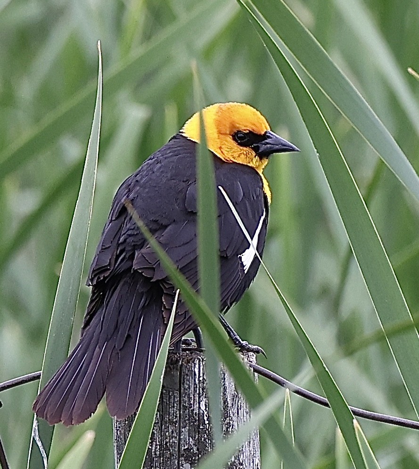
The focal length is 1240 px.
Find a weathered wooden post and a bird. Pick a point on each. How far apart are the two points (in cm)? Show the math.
Weathered wooden post: pixel (191, 418), depth: about 64.6 cm
Bird: pixel (141, 270), depth: about 75.2 cm
Gap in the image plane: about 8.1 cm
Depth gap = 75.2 - 64.6 = 10.6 cm
Total distance = sqrt(gap in the image plane^2 + depth gap^2) = sqrt(8.1^2 + 10.6^2) = 13.3 cm
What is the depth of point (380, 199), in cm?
102.0
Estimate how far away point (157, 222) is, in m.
0.806
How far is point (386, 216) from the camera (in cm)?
102.4
